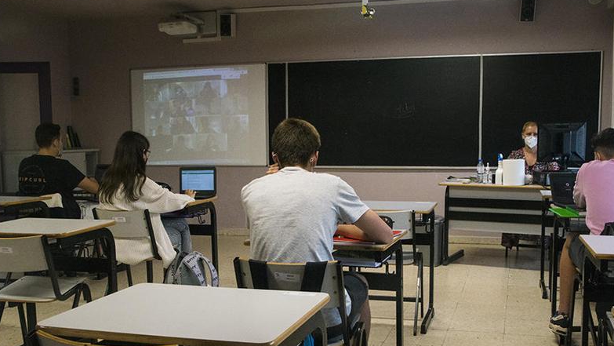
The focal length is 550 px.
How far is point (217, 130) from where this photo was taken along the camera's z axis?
686 cm

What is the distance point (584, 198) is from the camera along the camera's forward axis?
123 inches

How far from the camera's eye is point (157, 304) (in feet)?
5.06

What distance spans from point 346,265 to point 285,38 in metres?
4.18

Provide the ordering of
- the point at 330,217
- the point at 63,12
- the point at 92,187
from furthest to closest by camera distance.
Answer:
the point at 63,12, the point at 92,187, the point at 330,217

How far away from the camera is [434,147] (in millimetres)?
6088

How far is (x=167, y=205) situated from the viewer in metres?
3.45

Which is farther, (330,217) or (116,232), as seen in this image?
(116,232)

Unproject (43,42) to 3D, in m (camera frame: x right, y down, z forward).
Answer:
(-3.25, -1.61, 6.91)

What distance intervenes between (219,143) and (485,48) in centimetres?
329

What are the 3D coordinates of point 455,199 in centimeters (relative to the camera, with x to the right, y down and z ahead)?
(139, 25, 515)

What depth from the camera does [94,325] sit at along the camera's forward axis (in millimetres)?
1373

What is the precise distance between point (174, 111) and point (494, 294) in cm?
454

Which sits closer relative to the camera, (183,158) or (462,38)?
(462,38)

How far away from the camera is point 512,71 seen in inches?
228

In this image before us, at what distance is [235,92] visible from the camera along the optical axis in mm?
6750

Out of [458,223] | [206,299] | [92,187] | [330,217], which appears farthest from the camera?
[458,223]

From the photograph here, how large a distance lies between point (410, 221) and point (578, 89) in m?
3.41

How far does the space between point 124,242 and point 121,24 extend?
180 inches

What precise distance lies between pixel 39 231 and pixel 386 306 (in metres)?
2.28

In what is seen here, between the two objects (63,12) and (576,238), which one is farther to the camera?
(63,12)

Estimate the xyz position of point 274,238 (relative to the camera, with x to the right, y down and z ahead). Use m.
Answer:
(-0.12, 0.24, 2.02)

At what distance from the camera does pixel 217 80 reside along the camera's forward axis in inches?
268
